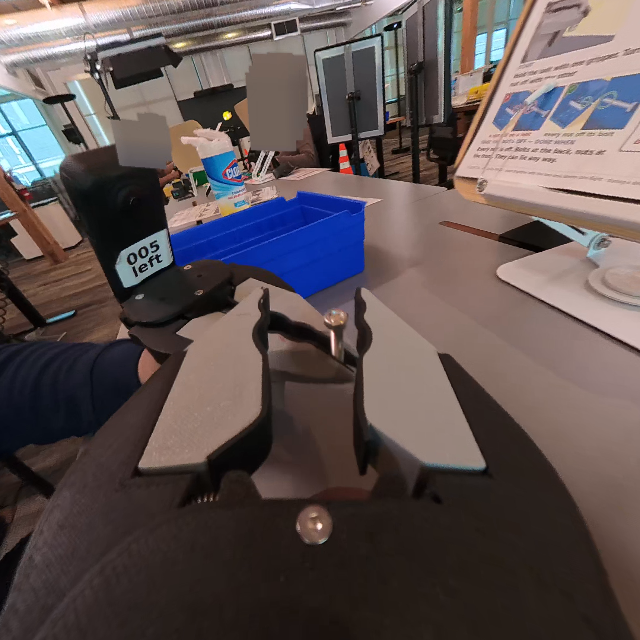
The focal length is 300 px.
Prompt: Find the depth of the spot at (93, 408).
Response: 27.2 centimetres from the camera.

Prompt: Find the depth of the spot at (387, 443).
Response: 6.8 centimetres from the camera.

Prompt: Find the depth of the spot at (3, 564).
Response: 36.0 centimetres from the camera.

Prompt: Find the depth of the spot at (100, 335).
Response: 217.7 centimetres from the camera.

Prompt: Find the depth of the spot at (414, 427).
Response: 7.1 centimetres from the camera.

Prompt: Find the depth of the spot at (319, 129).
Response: 183.8 centimetres from the camera.

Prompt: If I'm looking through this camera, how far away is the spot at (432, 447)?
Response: 6.7 centimetres, roughly.

